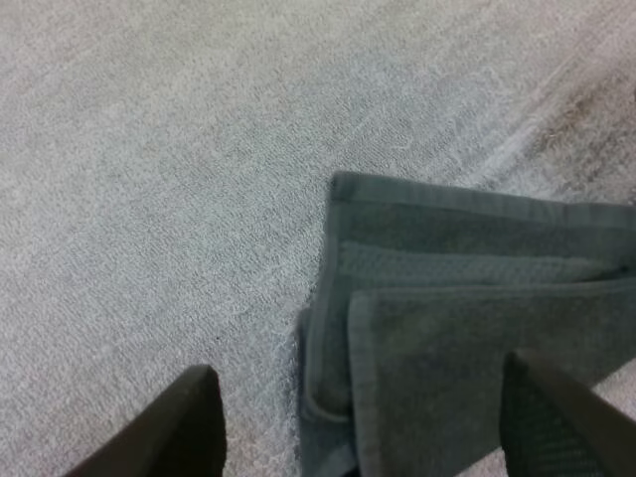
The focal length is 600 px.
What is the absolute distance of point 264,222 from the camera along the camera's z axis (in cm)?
37.5

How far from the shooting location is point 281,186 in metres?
0.382

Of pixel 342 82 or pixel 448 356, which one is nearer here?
pixel 448 356

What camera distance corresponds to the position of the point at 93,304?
356mm

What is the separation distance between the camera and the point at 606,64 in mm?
422

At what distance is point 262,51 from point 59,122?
139mm

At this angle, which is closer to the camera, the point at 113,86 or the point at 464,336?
the point at 464,336

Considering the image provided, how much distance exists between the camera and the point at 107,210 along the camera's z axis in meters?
0.373

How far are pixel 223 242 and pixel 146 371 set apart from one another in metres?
0.086

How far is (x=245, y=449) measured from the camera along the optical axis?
1.103 feet

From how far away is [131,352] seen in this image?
0.349 m

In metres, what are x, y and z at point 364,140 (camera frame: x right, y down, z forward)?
(0.022, -0.071, 0.394)

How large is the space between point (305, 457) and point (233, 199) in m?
0.159

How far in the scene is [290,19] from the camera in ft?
1.373

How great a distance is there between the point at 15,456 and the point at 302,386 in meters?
0.159

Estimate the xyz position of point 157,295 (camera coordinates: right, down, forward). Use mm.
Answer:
(-102, 27, 359)

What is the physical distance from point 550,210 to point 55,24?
0.348 m

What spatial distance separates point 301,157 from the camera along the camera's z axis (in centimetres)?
38.8

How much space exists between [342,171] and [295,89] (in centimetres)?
6.6

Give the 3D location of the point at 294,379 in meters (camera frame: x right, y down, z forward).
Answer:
(-0.021, 0.075, 0.348)
